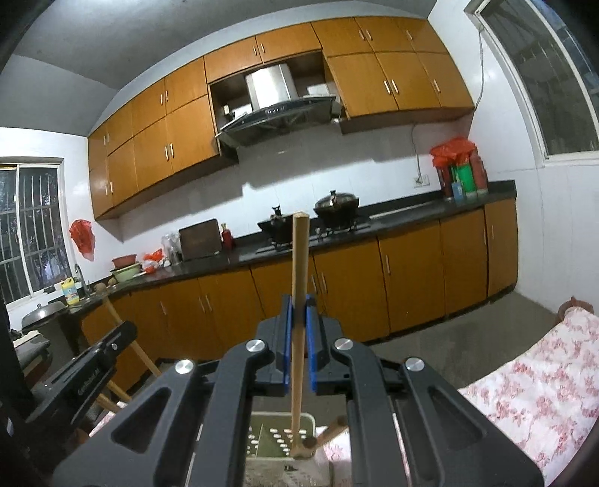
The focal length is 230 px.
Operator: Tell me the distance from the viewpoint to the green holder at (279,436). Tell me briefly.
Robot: About 0.6 ft.
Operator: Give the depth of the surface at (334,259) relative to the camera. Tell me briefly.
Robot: It's roughly 4.1 ft from the lens.
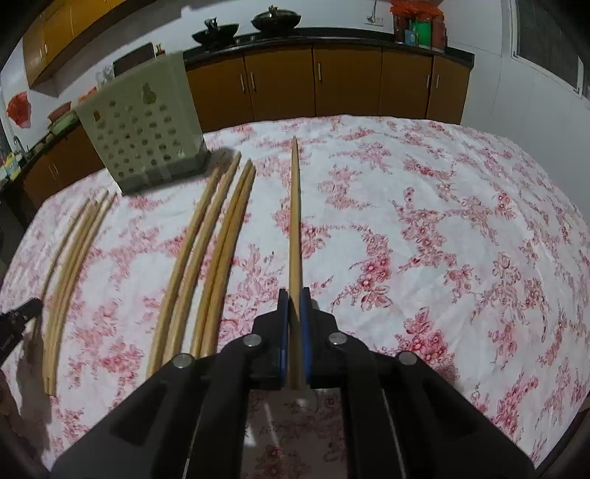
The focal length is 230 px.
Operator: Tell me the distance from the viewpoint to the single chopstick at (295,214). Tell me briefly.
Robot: About 0.6 ft.
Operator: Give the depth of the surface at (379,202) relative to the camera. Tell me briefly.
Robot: It's roughly 0.6 ft from the lens.
